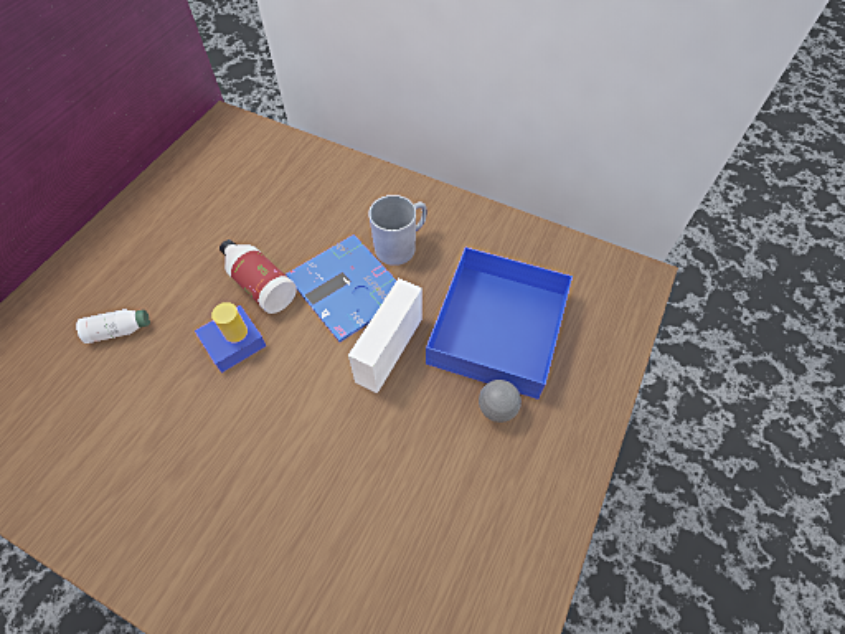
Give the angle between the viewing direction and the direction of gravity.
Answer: about 31°
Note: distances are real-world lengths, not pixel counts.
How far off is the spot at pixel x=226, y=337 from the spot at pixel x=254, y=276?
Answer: about 117mm
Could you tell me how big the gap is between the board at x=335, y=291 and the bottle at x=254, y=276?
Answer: about 13mm
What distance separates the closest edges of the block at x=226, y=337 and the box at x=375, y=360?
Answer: about 174mm
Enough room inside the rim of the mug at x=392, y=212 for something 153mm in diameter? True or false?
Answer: false
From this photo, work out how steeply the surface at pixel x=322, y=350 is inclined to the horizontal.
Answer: about 0°
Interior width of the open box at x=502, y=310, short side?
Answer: about 194mm
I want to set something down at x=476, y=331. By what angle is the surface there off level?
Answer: about 0°
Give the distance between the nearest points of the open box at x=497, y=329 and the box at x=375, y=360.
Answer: about 36mm
